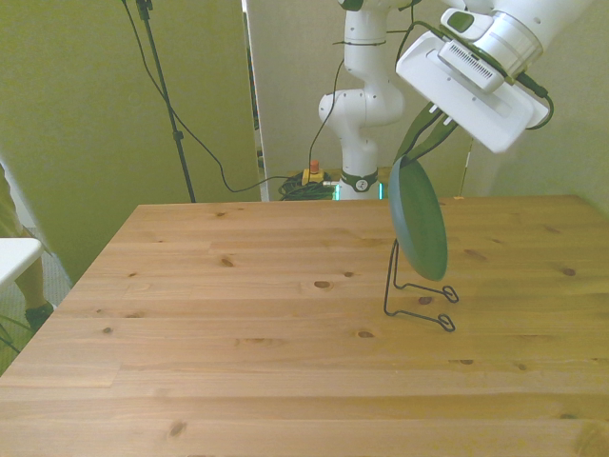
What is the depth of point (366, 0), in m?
0.821
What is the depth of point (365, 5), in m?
0.834
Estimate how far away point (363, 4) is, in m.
0.829
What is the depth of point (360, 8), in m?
0.843
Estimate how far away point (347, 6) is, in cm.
83.2
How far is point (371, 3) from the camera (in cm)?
83.0
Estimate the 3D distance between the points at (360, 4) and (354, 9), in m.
0.019
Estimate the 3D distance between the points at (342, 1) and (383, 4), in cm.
9.5
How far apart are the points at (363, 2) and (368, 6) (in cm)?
2.0
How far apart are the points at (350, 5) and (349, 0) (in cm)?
1.3
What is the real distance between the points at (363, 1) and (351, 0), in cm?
2.9
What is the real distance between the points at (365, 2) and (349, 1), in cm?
3.7
